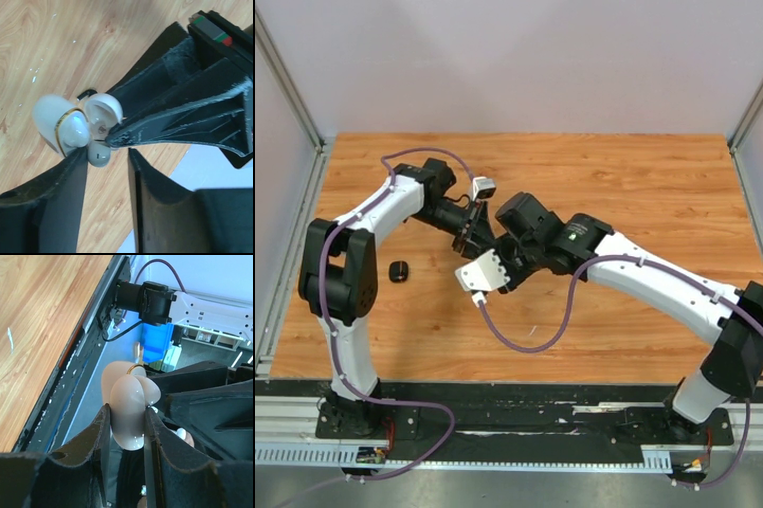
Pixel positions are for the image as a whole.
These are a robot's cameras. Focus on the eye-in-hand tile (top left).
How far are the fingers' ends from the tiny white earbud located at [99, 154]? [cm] ~1.2 cm.
